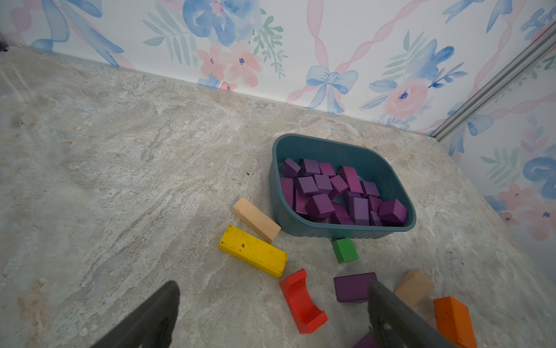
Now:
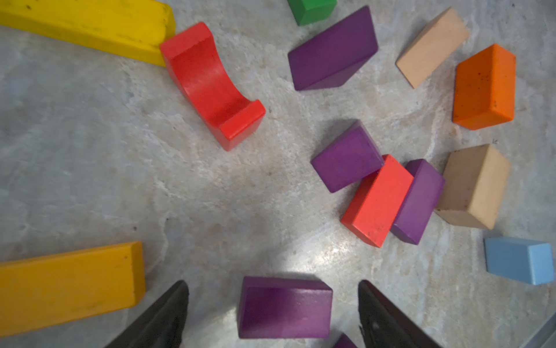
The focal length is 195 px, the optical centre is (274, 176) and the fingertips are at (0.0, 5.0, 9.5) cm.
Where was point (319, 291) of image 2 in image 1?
out of view
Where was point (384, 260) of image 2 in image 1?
out of view
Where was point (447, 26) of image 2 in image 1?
[420, 279]
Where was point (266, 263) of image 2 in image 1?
out of view
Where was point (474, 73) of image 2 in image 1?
[444, 311]
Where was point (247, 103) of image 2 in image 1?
[319, 312]
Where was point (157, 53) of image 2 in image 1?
[279, 274]
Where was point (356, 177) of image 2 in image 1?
out of view
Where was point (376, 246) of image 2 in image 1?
out of view
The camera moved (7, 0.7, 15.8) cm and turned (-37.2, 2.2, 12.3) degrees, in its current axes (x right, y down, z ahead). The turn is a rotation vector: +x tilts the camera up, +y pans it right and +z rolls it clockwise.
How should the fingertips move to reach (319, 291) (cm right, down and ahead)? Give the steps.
In image 1: out of view, so can't triangulate
Depth: about 12.5 cm
Right of the camera: about 2.9 cm
Down from the camera: about 6.9 cm
From the fingertips = (right, down, depth) - fingertips = (2.9, 6.9, 12.5) - (0.0, 5.0, 9.5) = (2.9, 1.9, 3.0) cm
Between the fingers? no
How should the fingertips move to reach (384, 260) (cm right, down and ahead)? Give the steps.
In image 1: out of view, so can't triangulate
Depth: about 15.7 cm
Right of the camera: about 8.9 cm
Down from the camera: about 6.3 cm
From the fingertips = (right, down, depth) - fingertips = (8.9, 6.3, 15.7) - (0.0, 5.0, 9.5) = (8.9, 1.3, 6.2) cm
Between the fingers? no
